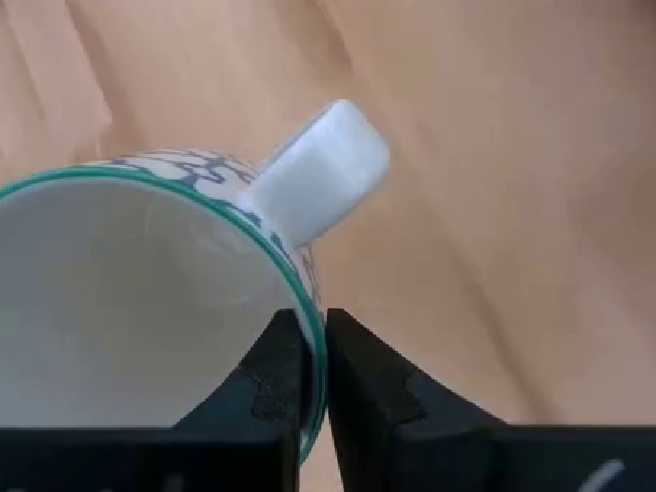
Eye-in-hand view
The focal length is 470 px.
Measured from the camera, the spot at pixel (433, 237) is 8.8 inches away.
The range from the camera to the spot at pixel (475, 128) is 8.7 inches.
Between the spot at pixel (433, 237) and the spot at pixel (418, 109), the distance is 2.4 inches.
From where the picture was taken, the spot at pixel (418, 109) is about 9.0 inches away.
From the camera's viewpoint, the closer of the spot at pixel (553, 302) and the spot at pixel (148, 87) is the spot at pixel (553, 302).
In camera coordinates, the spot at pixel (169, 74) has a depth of 10.6 inches.
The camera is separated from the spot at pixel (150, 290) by 5.1 inches.
